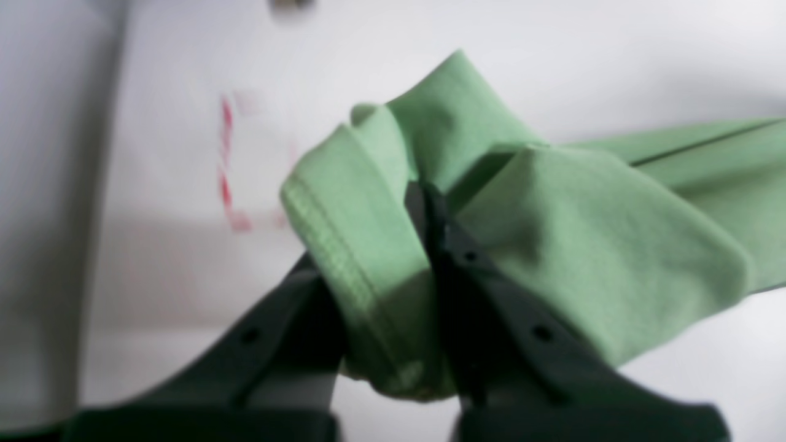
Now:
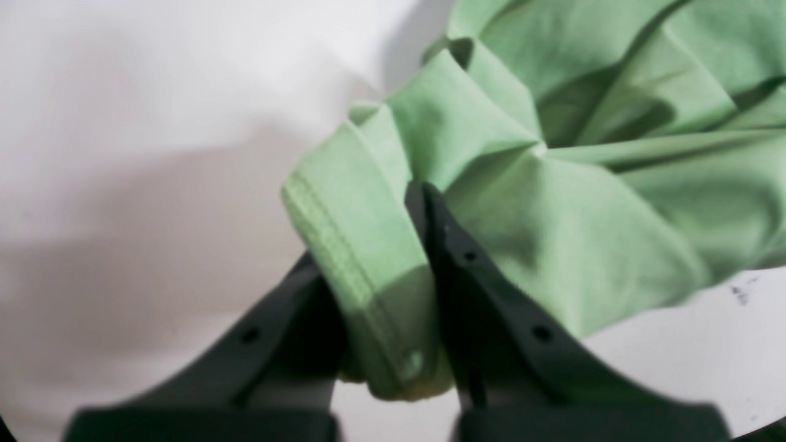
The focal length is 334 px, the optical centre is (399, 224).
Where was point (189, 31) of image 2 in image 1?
hidden
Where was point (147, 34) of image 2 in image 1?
hidden
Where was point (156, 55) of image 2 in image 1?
hidden
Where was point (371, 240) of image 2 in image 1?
moved
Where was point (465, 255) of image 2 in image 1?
on the gripper
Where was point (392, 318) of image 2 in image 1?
moved
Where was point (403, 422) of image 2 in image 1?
out of view
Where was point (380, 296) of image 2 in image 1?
moved
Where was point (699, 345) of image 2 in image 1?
out of view
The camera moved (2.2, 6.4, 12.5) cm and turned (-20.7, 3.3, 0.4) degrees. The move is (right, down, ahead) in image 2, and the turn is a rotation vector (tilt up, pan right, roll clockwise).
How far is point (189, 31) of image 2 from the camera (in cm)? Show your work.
Match in image 1: hidden, so can't triangulate
Depth by eye ≈ 19.3 cm
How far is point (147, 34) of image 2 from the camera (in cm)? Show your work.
Match in image 1: hidden, so can't triangulate
Depth by eye ≈ 19.7 cm
